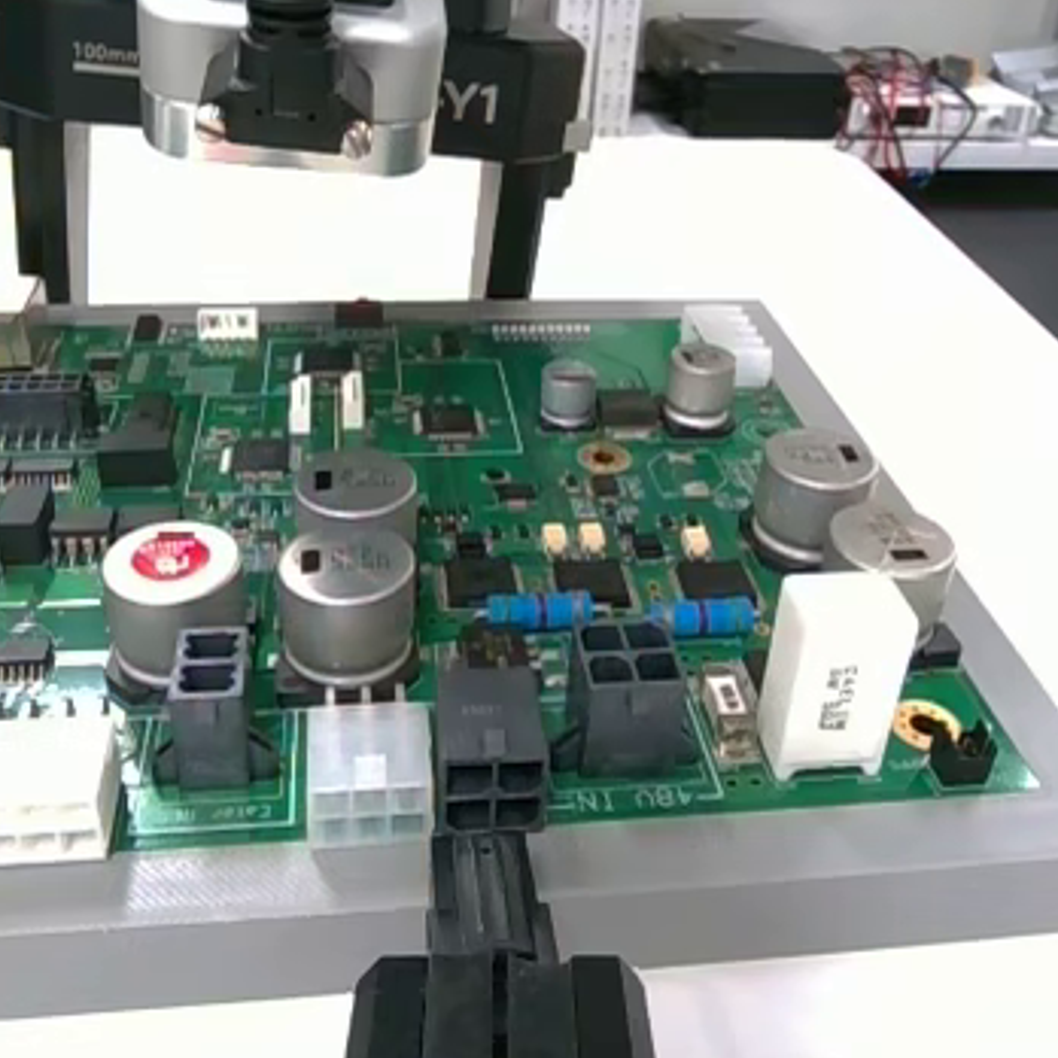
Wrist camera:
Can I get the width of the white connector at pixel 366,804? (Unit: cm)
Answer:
1.4 cm, roughly.
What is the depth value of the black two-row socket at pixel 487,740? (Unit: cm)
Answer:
It's roughly 13.7 cm from the lens.
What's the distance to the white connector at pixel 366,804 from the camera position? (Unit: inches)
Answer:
It's 5.4 in away.
